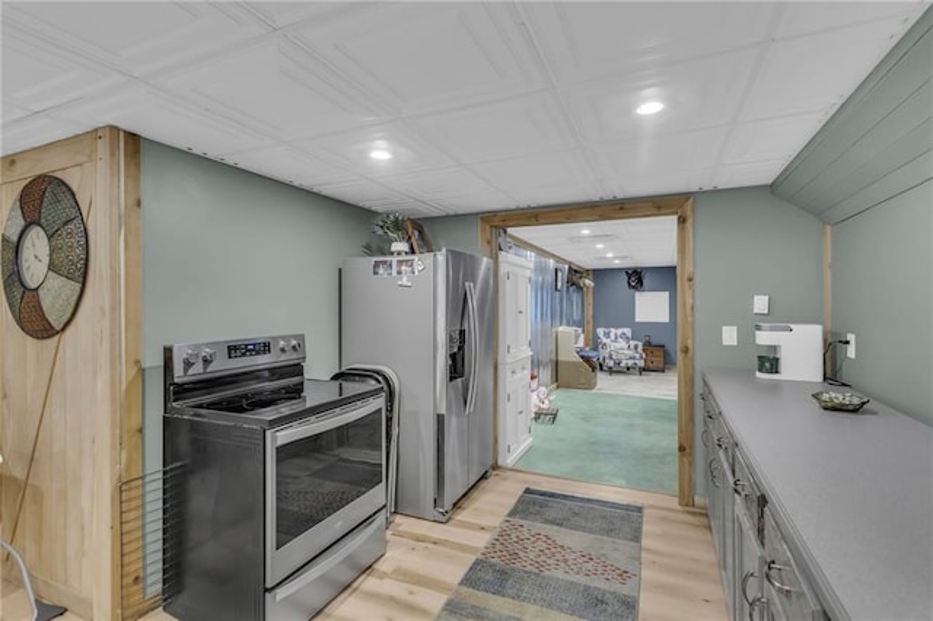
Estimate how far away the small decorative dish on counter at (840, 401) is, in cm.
191.2
